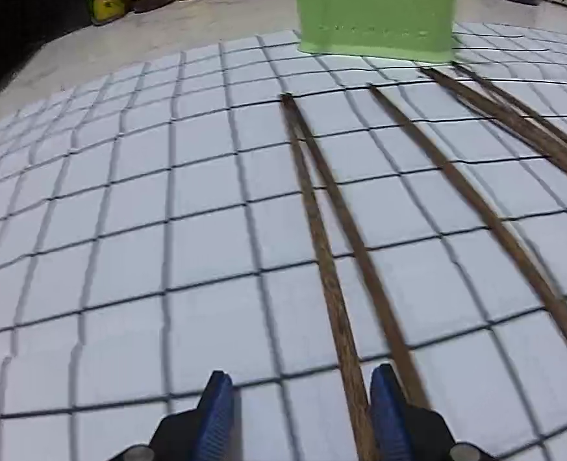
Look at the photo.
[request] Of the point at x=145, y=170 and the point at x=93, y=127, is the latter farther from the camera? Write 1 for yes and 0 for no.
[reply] 1
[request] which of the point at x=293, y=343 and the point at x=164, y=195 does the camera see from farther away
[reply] the point at x=164, y=195
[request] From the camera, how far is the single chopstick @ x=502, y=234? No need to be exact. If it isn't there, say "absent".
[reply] 6 in
